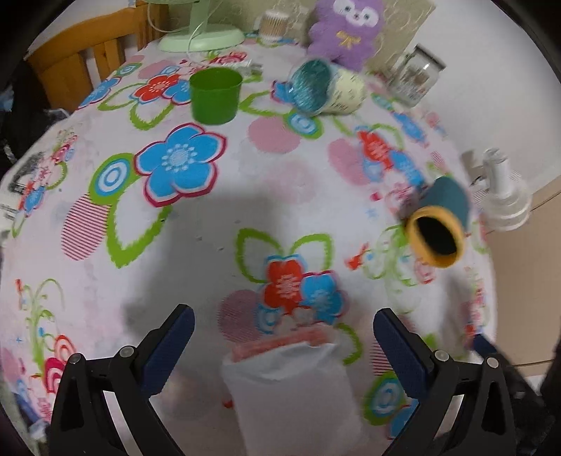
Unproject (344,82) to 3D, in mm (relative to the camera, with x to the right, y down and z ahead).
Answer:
(67, -175, 177)

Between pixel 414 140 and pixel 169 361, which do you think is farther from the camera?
pixel 414 140

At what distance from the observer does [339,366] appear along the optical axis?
142mm

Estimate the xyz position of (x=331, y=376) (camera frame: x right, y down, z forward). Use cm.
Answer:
(3.7, 9.9, 13.8)

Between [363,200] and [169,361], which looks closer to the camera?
[169,361]

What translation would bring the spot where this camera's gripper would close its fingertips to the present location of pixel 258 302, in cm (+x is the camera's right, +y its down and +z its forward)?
(-1.6, 0.5, 1.5)

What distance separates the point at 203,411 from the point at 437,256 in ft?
0.852

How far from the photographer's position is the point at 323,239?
173 mm

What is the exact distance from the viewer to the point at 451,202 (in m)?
0.164

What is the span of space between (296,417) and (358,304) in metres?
0.102

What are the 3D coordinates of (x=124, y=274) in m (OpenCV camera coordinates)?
(-0.115, 0.021, 0.125)

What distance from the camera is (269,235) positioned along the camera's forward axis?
163 mm

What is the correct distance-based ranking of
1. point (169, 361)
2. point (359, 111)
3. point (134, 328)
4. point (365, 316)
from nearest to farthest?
point (169, 361) < point (134, 328) < point (365, 316) < point (359, 111)

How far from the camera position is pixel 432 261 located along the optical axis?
0.627 feet

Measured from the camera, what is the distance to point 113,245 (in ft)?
0.421

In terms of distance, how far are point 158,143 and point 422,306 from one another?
12.03 inches

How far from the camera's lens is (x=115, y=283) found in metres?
0.121

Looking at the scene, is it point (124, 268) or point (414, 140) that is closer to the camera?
point (124, 268)

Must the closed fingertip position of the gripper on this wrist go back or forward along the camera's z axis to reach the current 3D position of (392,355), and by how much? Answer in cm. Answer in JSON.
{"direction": "back", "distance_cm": 4.8}

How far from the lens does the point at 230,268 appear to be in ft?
0.486

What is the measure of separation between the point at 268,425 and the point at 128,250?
6.52 inches

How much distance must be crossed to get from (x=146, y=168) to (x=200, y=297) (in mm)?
122

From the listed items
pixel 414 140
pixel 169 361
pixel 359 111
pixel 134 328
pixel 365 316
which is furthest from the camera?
pixel 414 140

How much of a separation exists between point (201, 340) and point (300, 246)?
0.329 feet

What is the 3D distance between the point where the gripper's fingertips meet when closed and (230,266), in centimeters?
4.5

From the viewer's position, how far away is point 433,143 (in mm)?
308

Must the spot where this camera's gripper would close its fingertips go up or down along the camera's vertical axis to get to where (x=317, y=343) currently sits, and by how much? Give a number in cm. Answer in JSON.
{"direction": "down", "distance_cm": 3.7}
